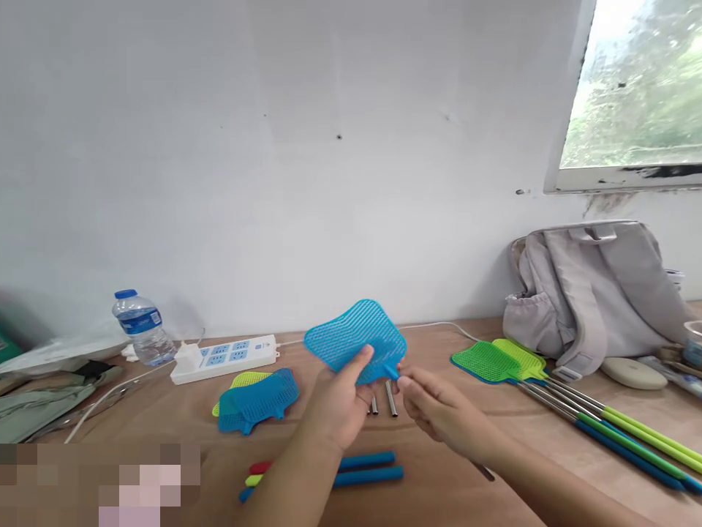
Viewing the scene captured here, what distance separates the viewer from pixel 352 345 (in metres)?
0.259

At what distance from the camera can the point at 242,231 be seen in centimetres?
54.7

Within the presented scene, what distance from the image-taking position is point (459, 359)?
0.479 meters

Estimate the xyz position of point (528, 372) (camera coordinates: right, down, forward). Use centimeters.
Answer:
(33.3, 27.1, 42.2)

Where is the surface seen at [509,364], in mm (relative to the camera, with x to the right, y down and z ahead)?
(309, 259, 438)

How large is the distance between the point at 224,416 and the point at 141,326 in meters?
0.315

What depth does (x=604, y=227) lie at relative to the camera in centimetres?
47.1

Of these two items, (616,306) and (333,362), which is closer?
(333,362)

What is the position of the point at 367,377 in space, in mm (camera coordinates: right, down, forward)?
(18, 167, 255)

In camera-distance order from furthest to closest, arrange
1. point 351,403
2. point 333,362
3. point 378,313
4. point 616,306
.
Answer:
point 616,306 → point 378,313 → point 333,362 → point 351,403

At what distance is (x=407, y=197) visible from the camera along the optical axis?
21.04 inches

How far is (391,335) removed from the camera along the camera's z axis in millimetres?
275

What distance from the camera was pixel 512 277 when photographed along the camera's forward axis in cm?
62.2

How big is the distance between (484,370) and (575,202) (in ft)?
1.851

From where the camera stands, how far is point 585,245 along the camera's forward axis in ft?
1.631

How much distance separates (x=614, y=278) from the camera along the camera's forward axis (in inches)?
18.86

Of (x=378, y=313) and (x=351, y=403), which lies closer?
(x=351, y=403)

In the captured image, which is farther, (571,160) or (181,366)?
(571,160)

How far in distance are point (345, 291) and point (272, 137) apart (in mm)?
467

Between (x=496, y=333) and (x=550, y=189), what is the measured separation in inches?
19.40

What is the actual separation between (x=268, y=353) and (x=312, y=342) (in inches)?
13.56

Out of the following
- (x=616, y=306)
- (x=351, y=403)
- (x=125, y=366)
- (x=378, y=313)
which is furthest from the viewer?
(x=125, y=366)

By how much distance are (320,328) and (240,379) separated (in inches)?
13.82
